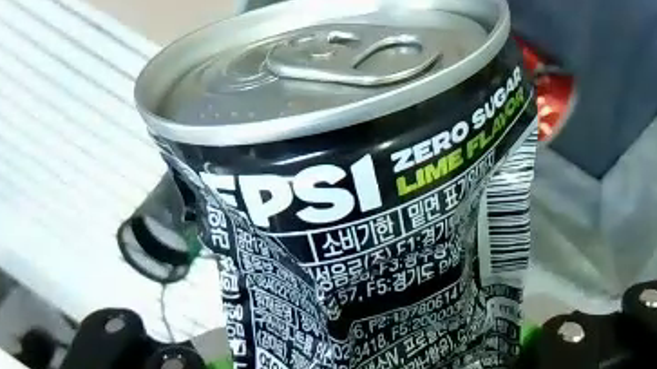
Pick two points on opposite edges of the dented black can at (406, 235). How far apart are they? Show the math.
True size ≈ 5.5 cm
Edges: (222, 296), (526, 196)
Apparent size = sqrt((526 - 222)^2 + (296 - 196)^2) = 320 px
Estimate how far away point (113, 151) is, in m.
0.675
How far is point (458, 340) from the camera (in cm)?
11.0
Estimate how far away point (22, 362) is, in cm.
76.7
